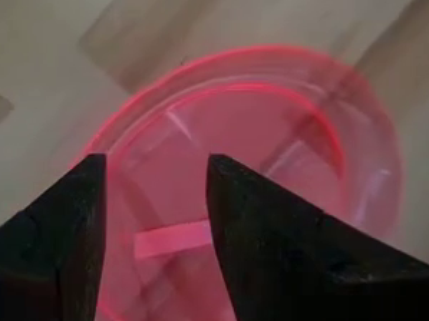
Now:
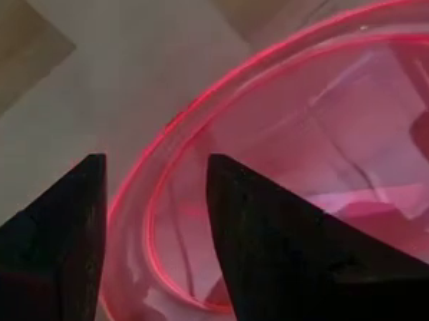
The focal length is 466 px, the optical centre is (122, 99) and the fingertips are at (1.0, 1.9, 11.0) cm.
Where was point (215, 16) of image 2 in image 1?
[106, 78]
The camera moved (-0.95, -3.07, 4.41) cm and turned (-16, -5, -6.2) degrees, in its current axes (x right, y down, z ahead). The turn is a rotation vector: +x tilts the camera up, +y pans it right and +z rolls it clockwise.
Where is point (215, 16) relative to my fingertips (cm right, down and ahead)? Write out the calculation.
Match in image 1: (106, 78)
Lens distortion: small
Corrected for the turn = (106, 78) rotated by (16, 5, 6.2) degrees = (157, -57)
Shift in y = -57 - 16 = -73 px
Pixels from centre = -57 - 99 = -156 px
Depth = (focal length · move down - pixels from centre · move ahead) / shift = (466 · (-3.07) - (-156) · 4.41) / (-73) = (-1430.62 - (-687.96)) / (-73) = -742.66 / (-73) = 10.2 cm
Right of the camera = (x - centre x) · depth / focal length = (215 - 122) · 10.2 / 466 = 2.0 cm
Down from the camera = (y - centre y) · depth / focal length = (16 - 99) · 10.2 / 466 = -1.8 cm
From the fingertips = (right, down, depth) - fingertips = (2.0, -1.8, 10.2) - (1.0, 1.9, 11.0) = (1.0, -3.7, -0.8) cm
Between the fingers? no
